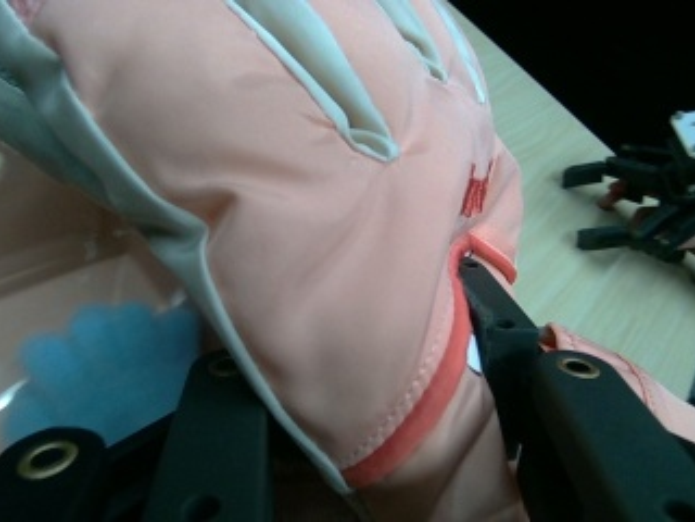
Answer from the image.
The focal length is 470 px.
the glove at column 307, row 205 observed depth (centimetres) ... 7
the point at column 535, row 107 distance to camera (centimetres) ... 59
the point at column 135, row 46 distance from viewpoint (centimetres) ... 7
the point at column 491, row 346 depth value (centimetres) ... 8
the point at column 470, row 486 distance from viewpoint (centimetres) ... 8
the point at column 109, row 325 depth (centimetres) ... 24
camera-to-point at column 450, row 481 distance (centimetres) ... 8
